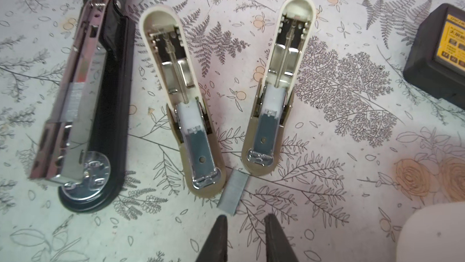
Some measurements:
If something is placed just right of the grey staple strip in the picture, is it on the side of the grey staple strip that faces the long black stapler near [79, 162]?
no
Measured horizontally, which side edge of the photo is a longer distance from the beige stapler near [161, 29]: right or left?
right
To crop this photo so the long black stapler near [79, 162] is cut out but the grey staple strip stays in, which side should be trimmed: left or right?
left
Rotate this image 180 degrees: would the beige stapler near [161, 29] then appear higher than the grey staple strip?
no
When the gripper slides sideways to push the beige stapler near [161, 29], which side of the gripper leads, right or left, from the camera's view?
left
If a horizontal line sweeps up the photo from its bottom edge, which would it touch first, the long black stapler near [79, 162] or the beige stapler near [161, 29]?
the long black stapler
